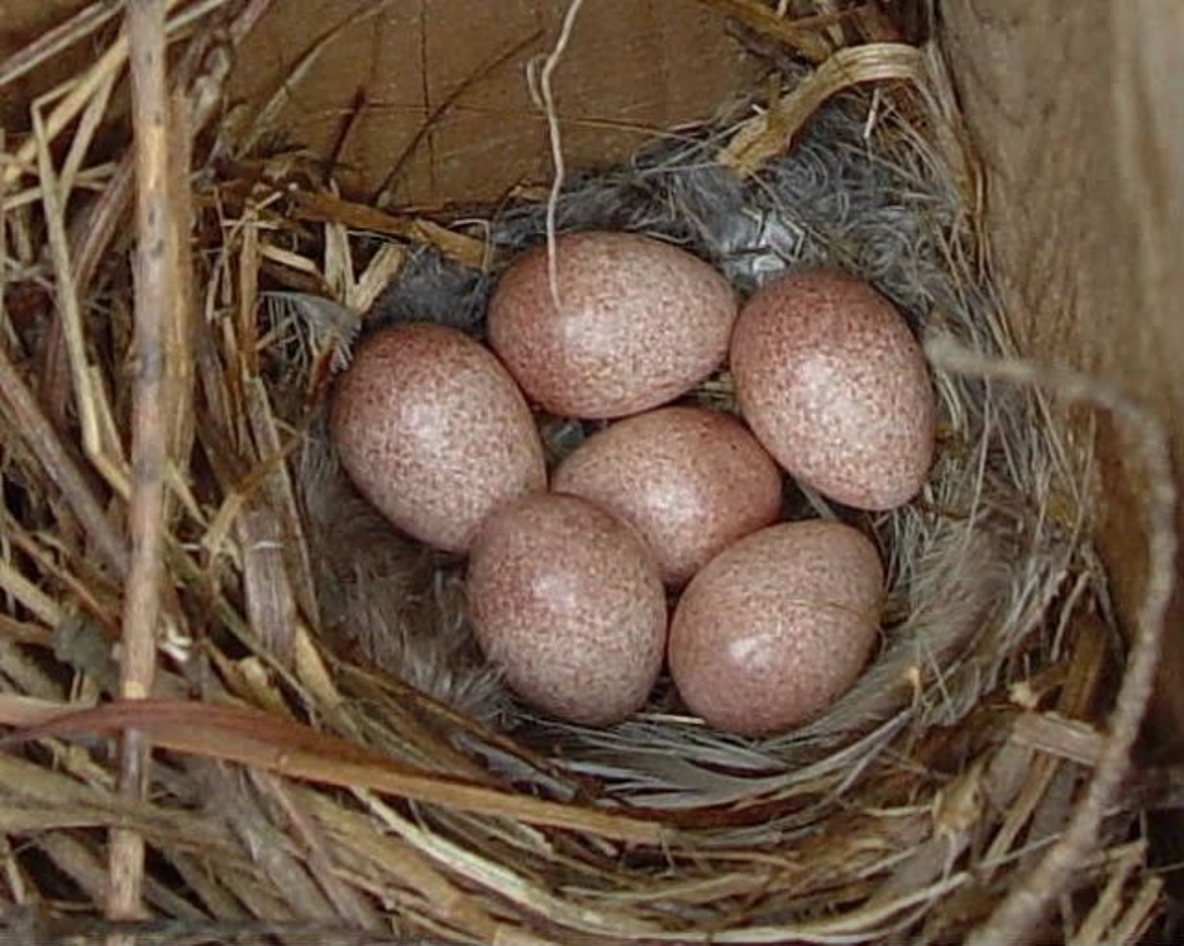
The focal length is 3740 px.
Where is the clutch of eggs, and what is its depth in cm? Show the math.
Location: (653, 476)
Edge pixels: (332, 410), (909, 498)
Apparent span = √((909 − 332)² + (498 − 410)²) = 584 px
Actual span ≈ 3.9 cm
Distance = focal length × actual span / apparent span = 3740 × 3.9 / 584 = 25.0 cm
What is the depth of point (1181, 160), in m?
0.207
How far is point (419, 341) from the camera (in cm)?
25.0
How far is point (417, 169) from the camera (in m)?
0.261
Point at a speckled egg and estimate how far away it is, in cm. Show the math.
Location: (611, 324)
Edge pixels: (489, 332), (735, 315)
Apparent span = √((735 − 489)² + (332 − 315)²) = 247 px
Actual span ≈ 1.7 cm
Distance = focal length × actual span / apparent span = 3740 × 1.7 / 247 = 25.7 cm
